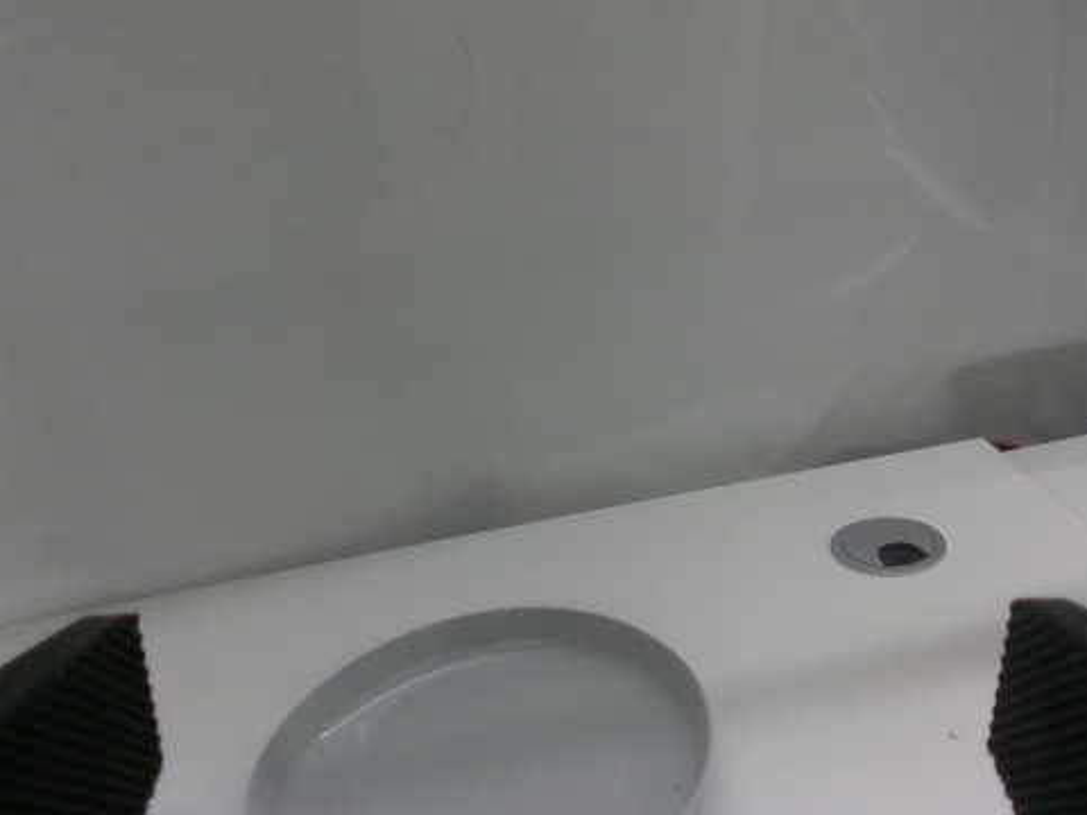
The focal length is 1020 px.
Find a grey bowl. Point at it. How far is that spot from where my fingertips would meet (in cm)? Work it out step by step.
Where the fingertips would meet: pixel (589, 688), depth ≈ 11.9 cm
Grey bowl: pixel (485, 714), depth ≈ 45.7 cm
Forward = object depth − fingertip depth = 45.7 − 11.9 = 33.8 cm
Right of the fingertips ≈ -2.5 cm
Down from the fingertips ≈ 10.2 cm
Distance = √(forward² + right² + down²) = √(33.8² + (-2.5)² + 10.2²) = 35.4 cm
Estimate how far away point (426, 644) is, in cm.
49.4
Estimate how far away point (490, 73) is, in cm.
54.6
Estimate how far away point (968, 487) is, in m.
0.586
